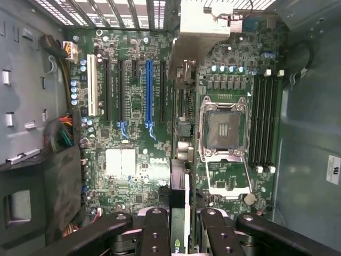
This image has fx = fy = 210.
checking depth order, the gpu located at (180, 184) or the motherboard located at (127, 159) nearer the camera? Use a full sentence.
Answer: Comparing the gpu located at (180, 184) and the motherboard located at (127, 159), the smaller distance from the camera belongs to the gpu.
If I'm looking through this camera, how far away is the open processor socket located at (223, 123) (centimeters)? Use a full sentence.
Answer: The open processor socket located at (223, 123) has a depth from the camera of 32.4 centimeters.
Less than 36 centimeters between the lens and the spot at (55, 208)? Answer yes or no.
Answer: Yes.
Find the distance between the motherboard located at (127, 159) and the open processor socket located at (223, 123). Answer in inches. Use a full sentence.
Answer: Taking depth into account, the motherboard located at (127, 159) and the open processor socket located at (223, 123) are 6.2 inches apart.
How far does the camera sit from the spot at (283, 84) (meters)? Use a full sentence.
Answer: The range from the camera to the spot at (283, 84) is 0.321 meters.
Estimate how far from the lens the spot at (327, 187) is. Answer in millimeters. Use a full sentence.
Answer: The distance between the lens and the spot at (327, 187) is 232 millimeters.
